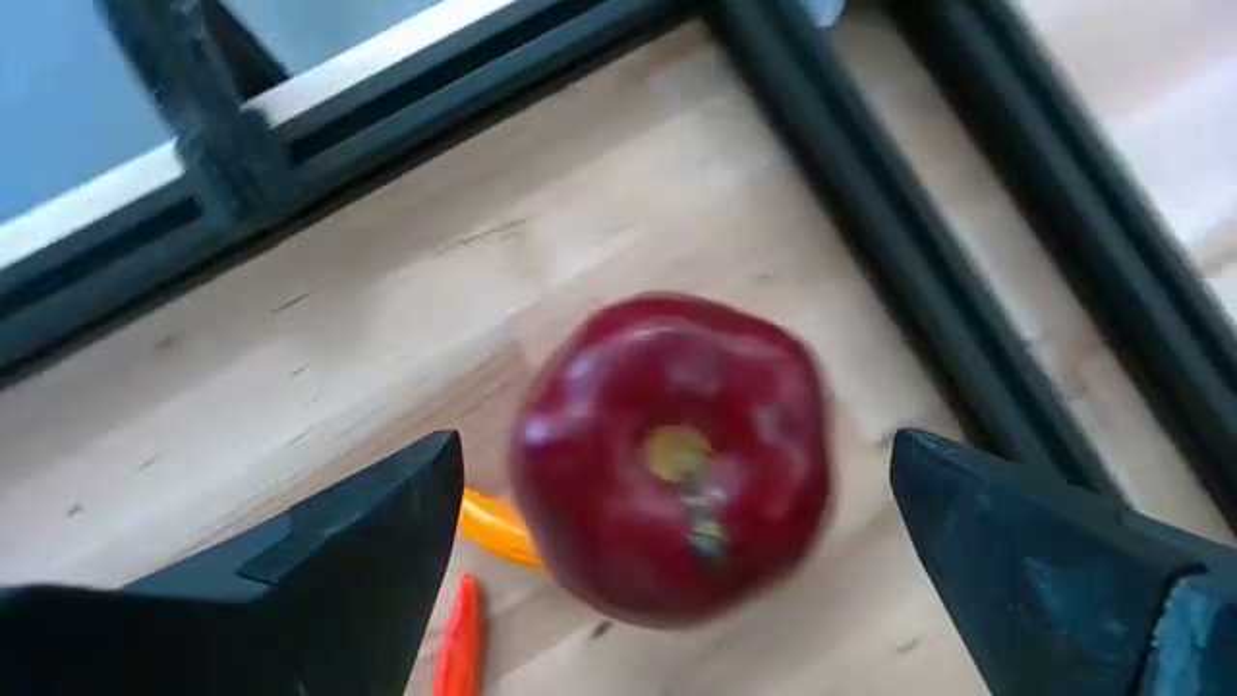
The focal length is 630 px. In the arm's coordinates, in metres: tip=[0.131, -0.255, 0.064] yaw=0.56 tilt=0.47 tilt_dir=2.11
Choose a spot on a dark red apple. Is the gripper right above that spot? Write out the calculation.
Dark red apple: at (673, 455)
Where the gripper would land: (691, 456)
Offset right in the picture ≈ -0.003 m
Offset up in the picture ≈ 0.001 m
Picture right, in the arm's axes = (cos(yaw), sin(yaw)) = (cos(0.56), sin(0.56)) = (0.847, 0.531)
Picture up, in the arm's axes = (-sin(yaw), cos(yaw)) = (-0.531, 0.847)
Move = offset right × picture right + offset up × picture up = -0.003 × (0.847, 0.531) + 0.001 × (-0.531, 0.847) = (-0.003, -0.001) m
Goal = tip + move = (0.131, -0.255) + (-0.003, -0.001) = (0.128, -0.256) m
Length of the move = √((-0.003)² + (-0.001)²) = 0.003 m
Lined up (within 0.02 m)? 0.003 < 0.02, so yes
